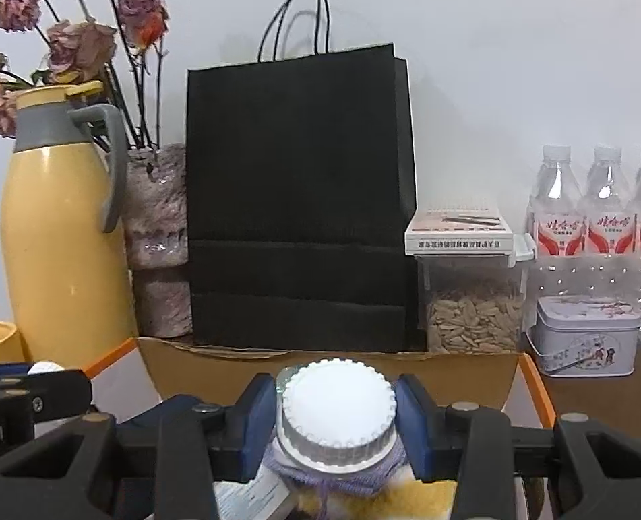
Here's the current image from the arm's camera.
Looking through the camera, the point at (37, 174) is about 17.3 inches away.
Measured from the camera, the point at (554, 148) is 19.8 inches away.
Judging by eye, the point at (594, 219) is 19.4 inches from the camera.
The point at (327, 159) sits 19.9 inches from the camera.
From the point at (594, 219) to the point at (554, 148) it is 3.5 inches.
The z-distance from the camera to the point at (460, 235) is 17.0 inches.
The point at (387, 245) lies at roughly 19.6 inches from the camera.
